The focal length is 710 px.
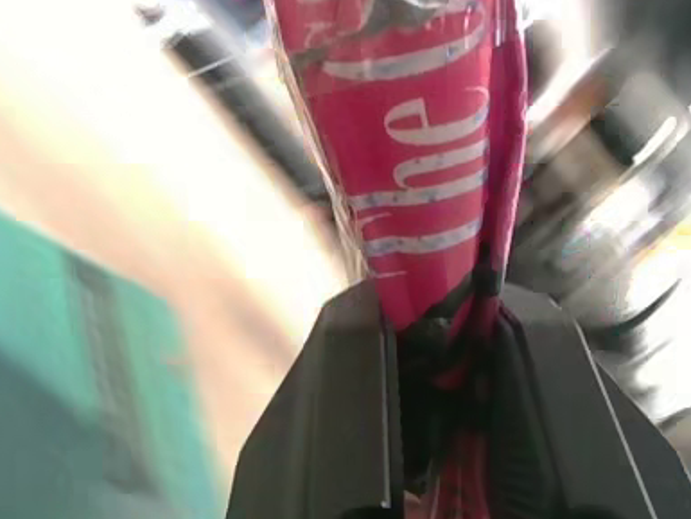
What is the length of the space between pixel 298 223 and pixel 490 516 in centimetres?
55.5

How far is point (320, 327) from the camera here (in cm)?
7.4

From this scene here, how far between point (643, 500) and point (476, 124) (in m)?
0.036

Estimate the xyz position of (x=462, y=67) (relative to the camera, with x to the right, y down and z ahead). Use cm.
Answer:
(1.0, -1.7, 6.3)

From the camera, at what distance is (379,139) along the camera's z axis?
65mm

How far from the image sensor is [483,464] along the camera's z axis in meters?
0.082

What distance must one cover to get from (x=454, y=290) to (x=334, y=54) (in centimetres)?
2.7

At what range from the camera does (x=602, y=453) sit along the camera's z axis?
0.062m

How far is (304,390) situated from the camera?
68 mm

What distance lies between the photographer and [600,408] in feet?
0.214

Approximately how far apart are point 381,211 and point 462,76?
0.048 feet

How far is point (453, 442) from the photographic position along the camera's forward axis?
0.082 meters

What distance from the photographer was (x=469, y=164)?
67 millimetres

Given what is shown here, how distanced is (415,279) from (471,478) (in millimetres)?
27

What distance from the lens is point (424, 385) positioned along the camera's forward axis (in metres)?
0.079

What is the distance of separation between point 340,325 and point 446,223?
0.050 ft

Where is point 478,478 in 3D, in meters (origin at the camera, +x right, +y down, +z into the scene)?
(0.015, 0.025, 0.082)

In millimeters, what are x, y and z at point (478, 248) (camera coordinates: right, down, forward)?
(14, -1, 74)
